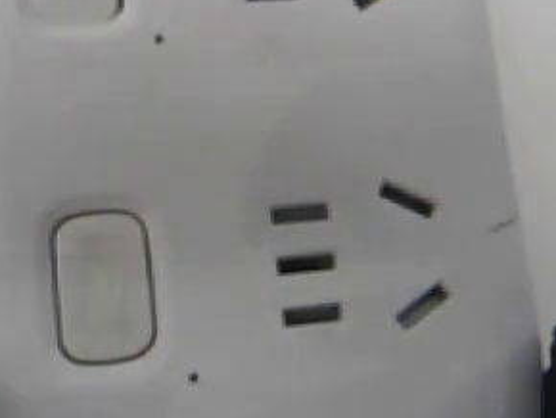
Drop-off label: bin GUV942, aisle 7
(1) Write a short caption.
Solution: A close-up of a pale grey power outlet panel with dark slots.
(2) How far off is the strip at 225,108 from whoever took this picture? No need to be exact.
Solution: 118mm
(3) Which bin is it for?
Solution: GUV942
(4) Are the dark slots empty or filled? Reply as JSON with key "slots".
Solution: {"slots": "empty"}
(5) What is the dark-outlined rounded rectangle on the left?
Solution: It looks like a switch or button set into the panel.
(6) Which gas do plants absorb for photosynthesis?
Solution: Carbon dioxide
